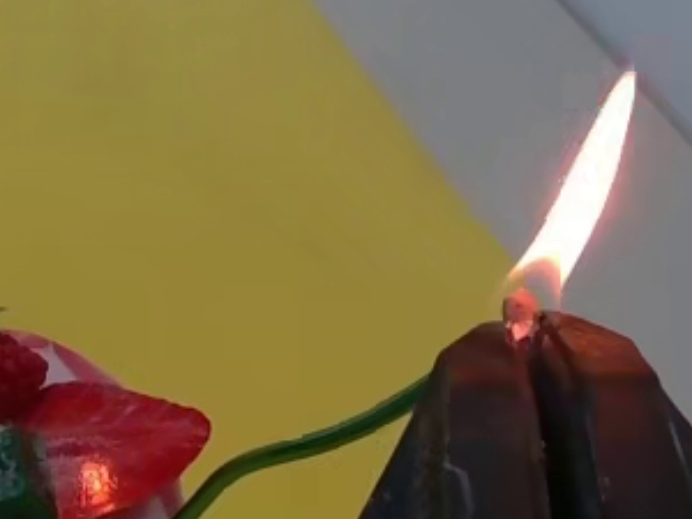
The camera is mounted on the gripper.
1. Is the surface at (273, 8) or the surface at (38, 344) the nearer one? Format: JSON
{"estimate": "surface at (38, 344)"}
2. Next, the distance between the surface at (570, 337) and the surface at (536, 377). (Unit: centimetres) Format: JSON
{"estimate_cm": 0.5}
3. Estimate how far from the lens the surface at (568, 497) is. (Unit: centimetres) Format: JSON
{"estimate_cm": 6.8}
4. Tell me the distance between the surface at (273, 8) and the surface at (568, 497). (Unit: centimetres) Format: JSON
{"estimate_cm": 43.6}
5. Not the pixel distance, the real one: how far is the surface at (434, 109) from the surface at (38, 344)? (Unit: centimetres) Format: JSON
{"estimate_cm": 33.3}
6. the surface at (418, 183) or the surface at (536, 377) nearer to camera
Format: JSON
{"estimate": "surface at (536, 377)"}
